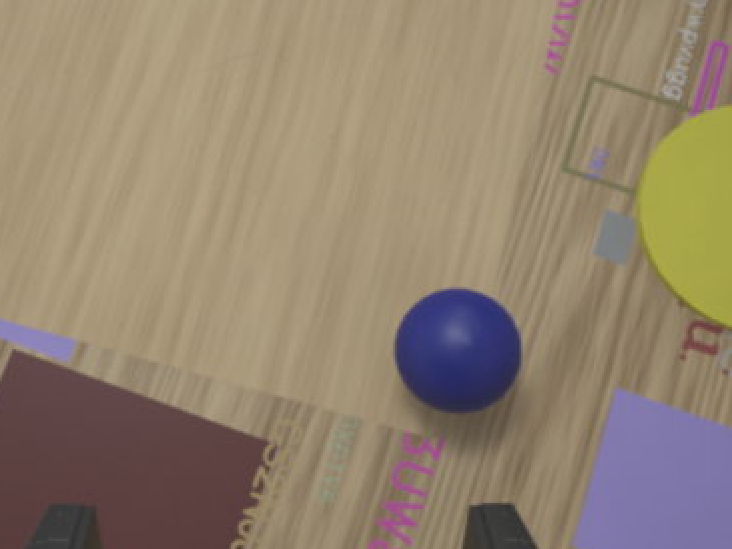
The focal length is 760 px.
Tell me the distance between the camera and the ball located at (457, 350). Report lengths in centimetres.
24 centimeters
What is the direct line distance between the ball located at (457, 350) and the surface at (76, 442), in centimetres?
14 centimeters
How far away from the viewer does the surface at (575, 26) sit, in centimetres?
32 centimeters
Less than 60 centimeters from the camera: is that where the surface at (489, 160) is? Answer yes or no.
yes
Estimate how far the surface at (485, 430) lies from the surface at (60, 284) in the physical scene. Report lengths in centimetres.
17 centimeters
